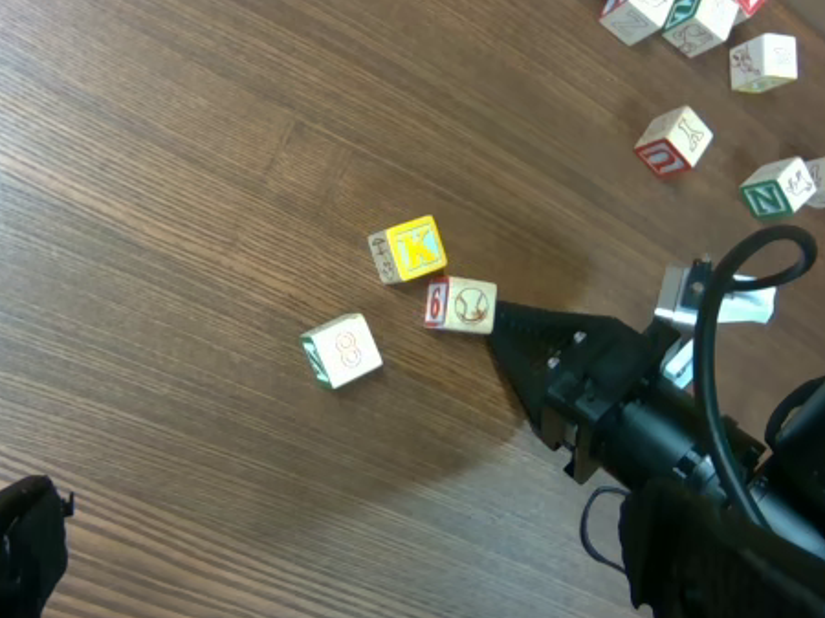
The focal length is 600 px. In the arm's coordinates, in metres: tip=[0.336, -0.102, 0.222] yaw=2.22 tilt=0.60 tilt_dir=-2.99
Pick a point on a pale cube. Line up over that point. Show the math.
Pale cube: pixel (343, 354)
Where the gripper would land: (214, 387)
Gap right in the picture ≈ 0.062 m
Gap up in the picture ≈ 0.018 m
Picture right, in the arm's axes = (cos(yaw), sin(yaw)) = (cos(2.22), sin(2.22)) = (-0.605, 0.797)
Picture up, in the arm's axes = (-sin(yaw), cos(yaw)) = (-0.797, -0.605)
Move = gap right · picture right + gap up · picture up = 0.062 · (-0.605, 0.797) + 0.018 · (-0.797, -0.605) = (-0.052, 0.039) m
New position = tip + move = (0.336, -0.102) + (-0.052, 0.039) = (0.284, -0.063) m
Length of the move = √((-0.052)² + 0.039²) = 0.065 m
Lined up before the move (within 0.02 m)? 0.065 ≥ 0.02, so no
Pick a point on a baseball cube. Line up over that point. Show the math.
Baseball cube: pixel (461, 297)
Where the gripper would land: (214, 387)
Gap right in the picture ≈ 0.129 m
Gap up in the picture ≈ 0.050 m
Picture right, in the arm's axes = (cos(yaw), sin(yaw)) = (cos(2.22), sin(2.22)) = (-0.605, 0.797)
Picture up, in the arm's axes = (-sin(yaw), cos(yaw)) = (-0.797, -0.605)
Move = gap right · picture right + gap up · picture up = 0.129 · (-0.605, 0.797) + 0.050 · (-0.797, -0.605) = (-0.118, 0.073) m
New position = tip + move = (0.336, -0.102) + (-0.118, 0.073) = (0.218, -0.029) m
Length of the move = √((-0.118)² + 0.073²) = 0.139 m
Lined up before the move (within 0.02 m)? 0.139 ≥ 0.02, so no
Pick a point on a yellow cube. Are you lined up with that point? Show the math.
Yellow cube: pixel (409, 253)
Where the gripper would land: (214, 387)
Gap right in the picture ≈ 0.098 m
Gap up in the picture ≈ 0.073 m
Picture right, in the arm's axes = (cos(yaw), sin(yaw)) = (cos(2.22), sin(2.22)) = (-0.605, 0.797)
Picture up, in the arm's axes = (-sin(yaw), cos(yaw)) = (-0.797, -0.605)
Move = gap right · picture right + gap up · picture up = 0.098 · (-0.605, 0.797) + 0.073 · (-0.797, -0.605) = (-0.117, 0.034) m
New position = tip + move = (0.336, -0.102) + (-0.117, 0.034) = (0.219, -0.068) m
Length of the move = √((-0.117)² + 0.034²) = 0.122 m
Lined up (within 0.02 m)? 0.122 ≥ 0.02, so no
